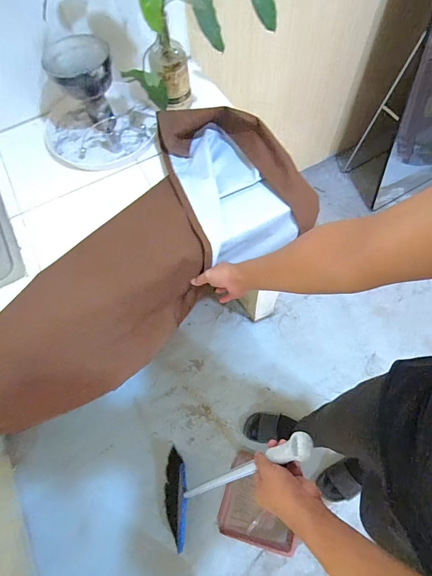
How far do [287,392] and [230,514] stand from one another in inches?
19.13

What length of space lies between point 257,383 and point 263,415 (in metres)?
0.127

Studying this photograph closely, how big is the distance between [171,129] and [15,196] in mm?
422

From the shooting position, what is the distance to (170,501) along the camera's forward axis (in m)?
1.186

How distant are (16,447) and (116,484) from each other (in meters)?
0.433

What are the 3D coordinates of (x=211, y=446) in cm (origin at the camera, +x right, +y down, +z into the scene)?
(-1.6, 62.6, 125.8)

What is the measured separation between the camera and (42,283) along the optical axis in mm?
702

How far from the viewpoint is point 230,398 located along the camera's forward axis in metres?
1.327

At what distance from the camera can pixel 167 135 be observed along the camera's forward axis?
757mm

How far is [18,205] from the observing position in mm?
783

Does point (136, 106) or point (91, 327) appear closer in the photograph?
point (91, 327)

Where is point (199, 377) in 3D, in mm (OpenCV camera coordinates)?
(-71, 382, 1367)

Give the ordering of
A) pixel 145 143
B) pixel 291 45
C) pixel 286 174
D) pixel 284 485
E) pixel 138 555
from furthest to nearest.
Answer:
pixel 291 45
pixel 138 555
pixel 145 143
pixel 286 174
pixel 284 485

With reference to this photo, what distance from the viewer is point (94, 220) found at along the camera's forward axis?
745mm

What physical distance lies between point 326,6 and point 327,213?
0.837 metres

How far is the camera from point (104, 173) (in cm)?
79.8

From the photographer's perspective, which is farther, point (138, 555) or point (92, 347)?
point (138, 555)

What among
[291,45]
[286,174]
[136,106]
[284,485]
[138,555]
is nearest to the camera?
[284,485]

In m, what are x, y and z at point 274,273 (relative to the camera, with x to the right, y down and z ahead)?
(0.098, -0.024, 0.531)

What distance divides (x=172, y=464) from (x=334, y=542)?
1000 mm

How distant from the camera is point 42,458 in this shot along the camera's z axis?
1.183 m

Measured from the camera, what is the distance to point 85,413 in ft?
4.100

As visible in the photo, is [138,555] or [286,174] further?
[138,555]
